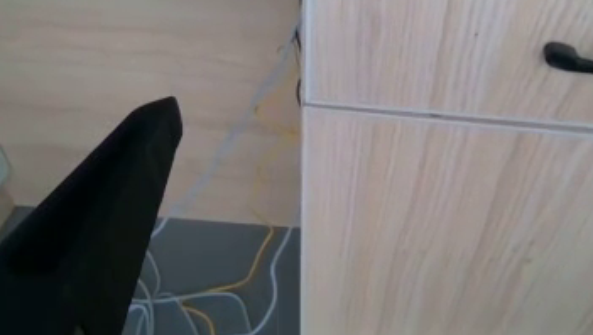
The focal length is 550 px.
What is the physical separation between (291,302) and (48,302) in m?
1.130

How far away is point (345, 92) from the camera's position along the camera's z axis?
37.5 centimetres

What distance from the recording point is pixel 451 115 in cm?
38.0

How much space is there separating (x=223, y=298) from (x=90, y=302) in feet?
3.713

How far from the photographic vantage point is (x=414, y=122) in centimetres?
38.7

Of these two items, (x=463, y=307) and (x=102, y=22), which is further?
(x=102, y=22)

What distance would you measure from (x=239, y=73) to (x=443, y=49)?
69.5 centimetres

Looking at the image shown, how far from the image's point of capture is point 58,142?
1195 millimetres

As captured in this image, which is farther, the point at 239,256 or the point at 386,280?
the point at 239,256

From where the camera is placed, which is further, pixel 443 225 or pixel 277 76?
pixel 277 76

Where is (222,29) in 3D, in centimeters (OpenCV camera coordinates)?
(-12.3, -23.2, 93.9)

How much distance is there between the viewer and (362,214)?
0.473 meters

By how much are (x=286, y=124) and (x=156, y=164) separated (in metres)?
0.966

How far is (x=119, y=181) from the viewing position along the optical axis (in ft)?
0.326

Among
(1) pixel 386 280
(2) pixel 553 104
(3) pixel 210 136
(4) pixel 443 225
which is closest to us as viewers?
(2) pixel 553 104

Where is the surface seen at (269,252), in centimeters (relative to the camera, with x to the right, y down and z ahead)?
(-5.5, 18.6, 124.4)

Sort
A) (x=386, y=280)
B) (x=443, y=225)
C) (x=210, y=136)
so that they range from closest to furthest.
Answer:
1. (x=443, y=225)
2. (x=386, y=280)
3. (x=210, y=136)

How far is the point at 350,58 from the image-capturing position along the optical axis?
0.355m

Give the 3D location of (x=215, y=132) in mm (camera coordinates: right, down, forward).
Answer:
(-157, -70, 1120)

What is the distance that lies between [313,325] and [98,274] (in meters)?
0.572

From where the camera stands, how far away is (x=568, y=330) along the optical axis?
58.7 centimetres

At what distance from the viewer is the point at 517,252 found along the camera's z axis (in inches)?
19.21
